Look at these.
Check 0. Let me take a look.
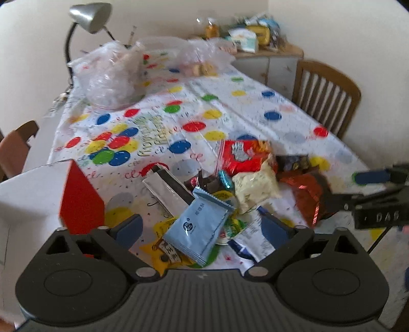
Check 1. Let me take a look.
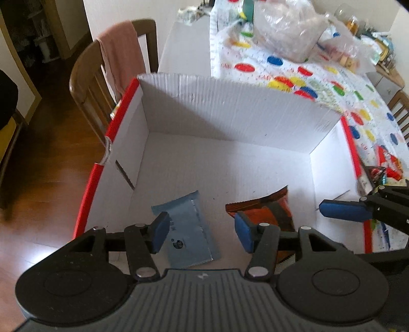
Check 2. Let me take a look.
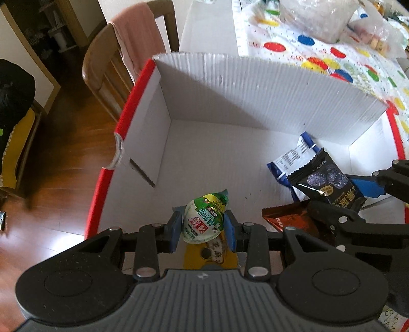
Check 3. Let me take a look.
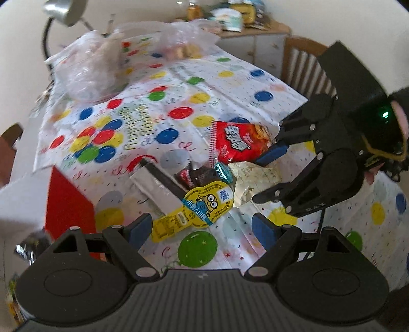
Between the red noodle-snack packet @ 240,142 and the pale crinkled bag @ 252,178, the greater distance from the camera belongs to the red noodle-snack packet.
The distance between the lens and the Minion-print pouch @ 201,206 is 23.6 centimeters.
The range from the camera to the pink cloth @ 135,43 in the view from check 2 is 45.2 centimeters.
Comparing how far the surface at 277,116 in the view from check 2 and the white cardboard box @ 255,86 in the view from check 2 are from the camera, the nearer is the white cardboard box @ 255,86 in the view from check 2.
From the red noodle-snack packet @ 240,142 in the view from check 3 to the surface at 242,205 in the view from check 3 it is 9.4 centimeters.
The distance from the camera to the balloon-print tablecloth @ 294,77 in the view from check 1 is 39.7 centimeters.
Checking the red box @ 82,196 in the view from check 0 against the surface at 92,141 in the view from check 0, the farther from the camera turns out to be the surface at 92,141 in the view from check 0.
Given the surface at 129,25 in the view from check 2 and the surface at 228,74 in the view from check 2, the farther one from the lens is the surface at 129,25 in the view from check 2.
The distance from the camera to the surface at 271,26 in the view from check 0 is 85.7 centimeters.
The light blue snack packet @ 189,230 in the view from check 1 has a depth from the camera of 21.0 centimeters.
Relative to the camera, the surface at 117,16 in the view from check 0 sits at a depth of 63.7 centimeters.
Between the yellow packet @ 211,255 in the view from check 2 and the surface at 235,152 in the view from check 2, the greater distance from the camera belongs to the surface at 235,152 in the view from check 2.
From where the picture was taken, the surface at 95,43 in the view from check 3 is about 35.8 centimeters away.
